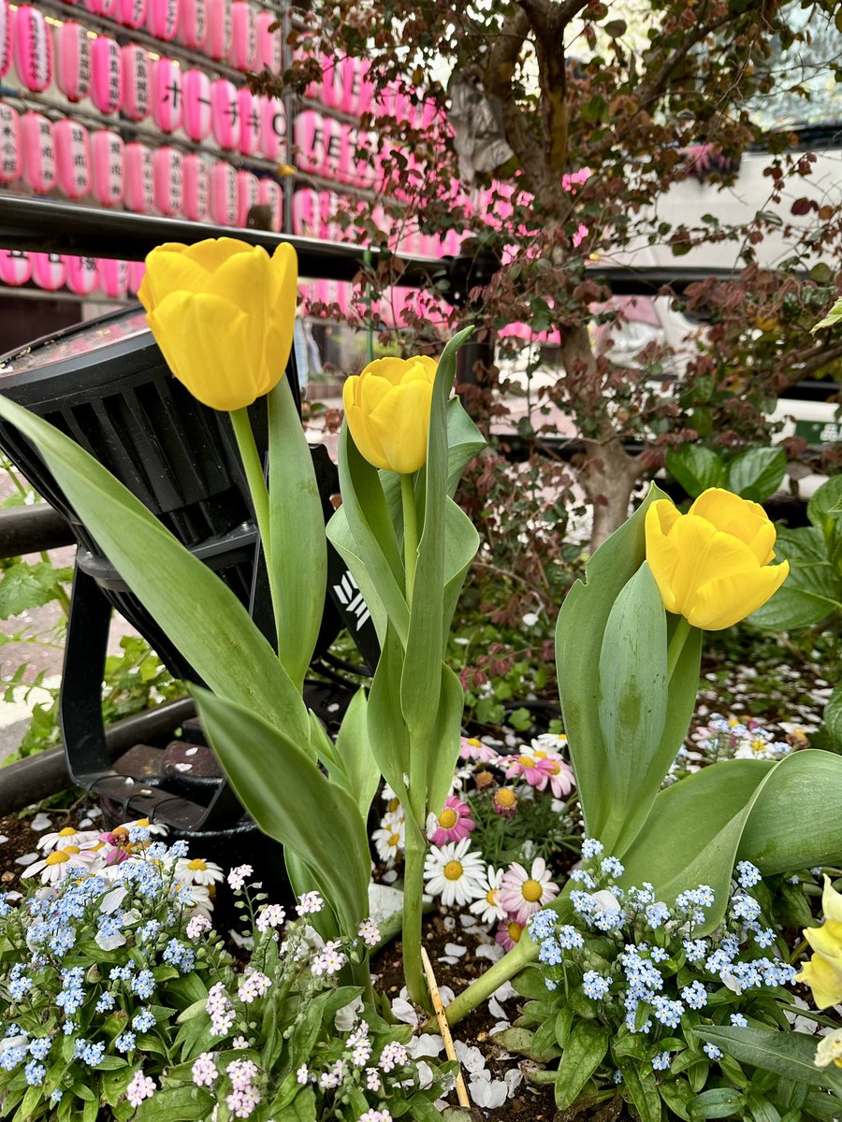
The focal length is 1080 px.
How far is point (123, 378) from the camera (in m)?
0.560
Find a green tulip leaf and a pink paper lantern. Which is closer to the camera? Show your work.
Green tulip leaf: at (431, 560), depth ~ 47.2 cm
Pink paper lantern: at (72, 158), depth ~ 296.7 cm
Comparison: 47.2 < 296.7
Closer: green tulip leaf
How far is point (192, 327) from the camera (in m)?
0.410
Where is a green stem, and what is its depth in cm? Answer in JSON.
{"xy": [256, 496], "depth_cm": 47.8}
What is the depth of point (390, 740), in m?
0.533
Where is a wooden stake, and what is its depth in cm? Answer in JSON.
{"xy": [444, 1028], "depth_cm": 56.5}
